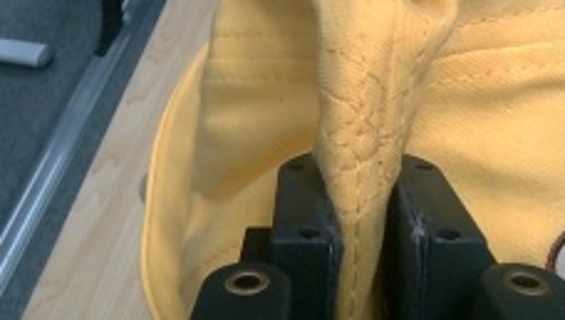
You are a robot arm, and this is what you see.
The photo places the surface at 486,83 at a depth of 12 cm.
The scene depth at the surface at 63,313 is 46 cm.
The straight-line distance between the surface at 63,313 and the surface at 244,58 is 40 cm.
The surface at 365,60 has a depth from the camera of 9 cm.
Of the surface at 65,58 and the surface at 526,147, the lower depth value goes to the surface at 526,147.
In this image, the depth of the surface at 477,28 is roughly 12 cm.
